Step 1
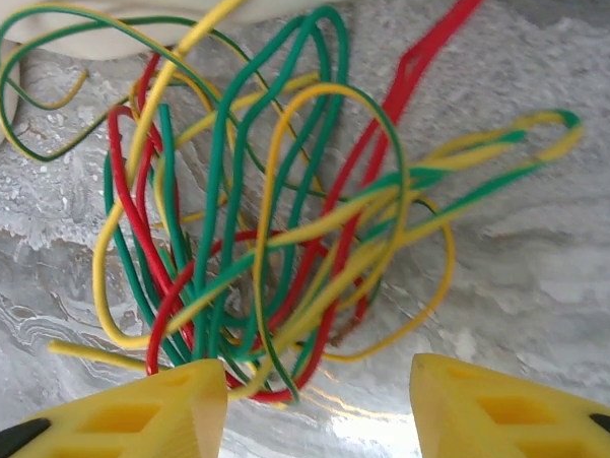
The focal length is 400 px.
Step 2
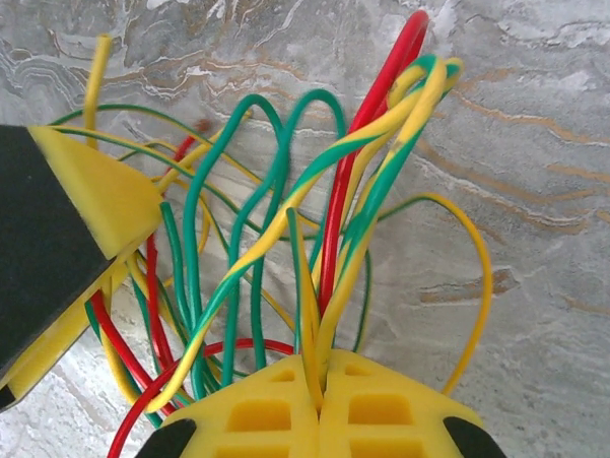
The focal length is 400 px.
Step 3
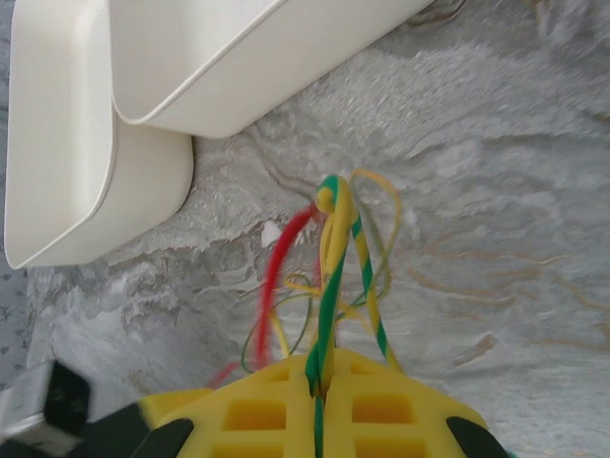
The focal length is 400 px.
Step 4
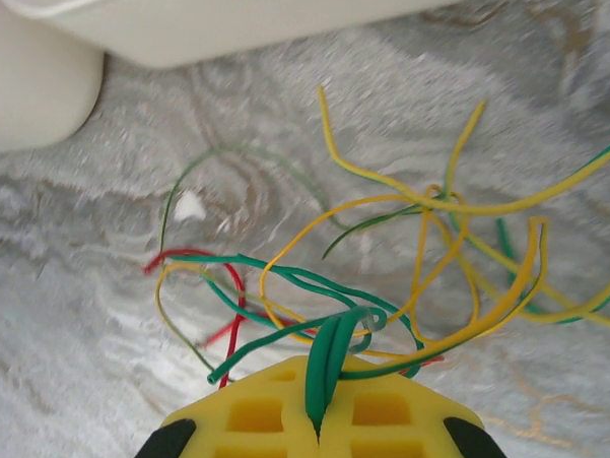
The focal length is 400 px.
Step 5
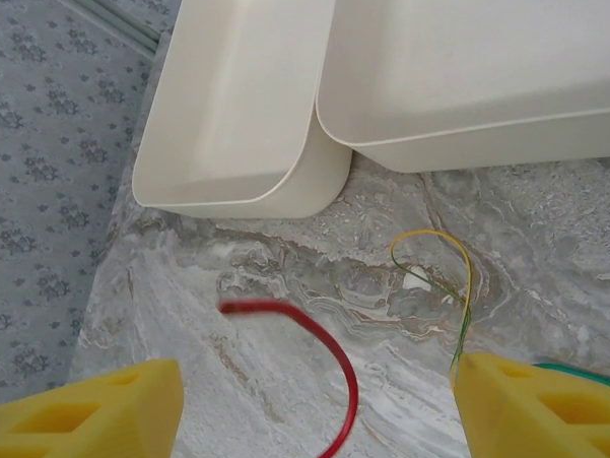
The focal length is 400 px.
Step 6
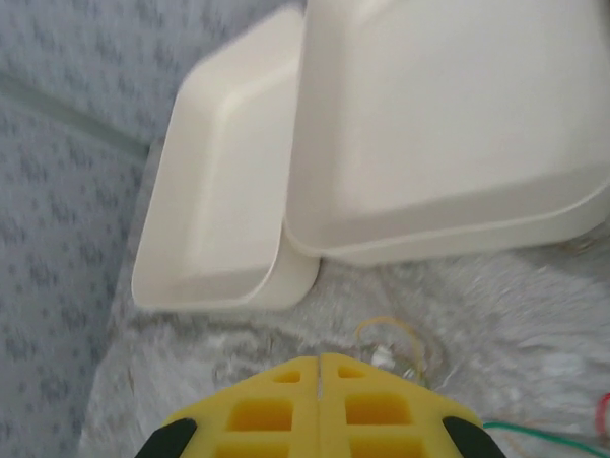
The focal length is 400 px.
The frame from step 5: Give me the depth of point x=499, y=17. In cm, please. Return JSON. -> {"answer_cm": 29.4}
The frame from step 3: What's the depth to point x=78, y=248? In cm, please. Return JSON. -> {"answer_cm": 36.8}
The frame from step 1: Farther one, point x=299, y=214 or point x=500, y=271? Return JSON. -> {"answer": "point x=299, y=214"}
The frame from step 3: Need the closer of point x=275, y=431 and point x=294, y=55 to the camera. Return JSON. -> {"answer": "point x=275, y=431"}
